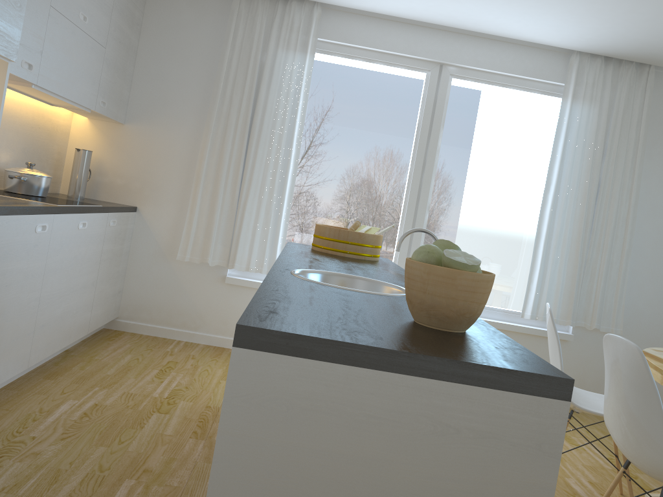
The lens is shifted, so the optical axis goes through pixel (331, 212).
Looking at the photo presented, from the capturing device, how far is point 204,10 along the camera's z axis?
4.37m

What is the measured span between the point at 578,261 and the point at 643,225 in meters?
0.65

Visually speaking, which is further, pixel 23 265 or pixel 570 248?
pixel 570 248

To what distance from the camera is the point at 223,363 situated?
398cm

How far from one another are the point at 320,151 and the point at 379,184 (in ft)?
1.75

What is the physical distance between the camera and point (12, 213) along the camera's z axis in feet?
8.33

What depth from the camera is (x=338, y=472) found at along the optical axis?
0.99 metres

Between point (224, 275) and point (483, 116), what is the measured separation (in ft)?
7.81

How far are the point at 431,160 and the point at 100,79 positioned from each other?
2464 millimetres

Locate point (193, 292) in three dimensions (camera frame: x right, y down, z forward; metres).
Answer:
(-1.06, 0.61, 4.38)

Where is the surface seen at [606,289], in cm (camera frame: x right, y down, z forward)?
(213, 60, 443)

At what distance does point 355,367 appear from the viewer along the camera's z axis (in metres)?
0.99

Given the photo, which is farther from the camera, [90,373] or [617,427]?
[90,373]

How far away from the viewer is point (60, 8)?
3059mm

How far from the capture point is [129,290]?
172 inches

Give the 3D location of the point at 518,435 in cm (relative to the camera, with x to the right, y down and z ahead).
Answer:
(33, 39, 100)

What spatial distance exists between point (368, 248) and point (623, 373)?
133 cm

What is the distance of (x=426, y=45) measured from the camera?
14.6 feet

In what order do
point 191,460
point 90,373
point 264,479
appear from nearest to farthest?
1. point 264,479
2. point 191,460
3. point 90,373

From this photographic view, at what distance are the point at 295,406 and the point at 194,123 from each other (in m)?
3.66

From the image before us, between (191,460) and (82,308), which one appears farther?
(82,308)

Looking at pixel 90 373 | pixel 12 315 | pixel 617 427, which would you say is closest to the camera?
pixel 617 427

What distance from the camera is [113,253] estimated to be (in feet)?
13.1
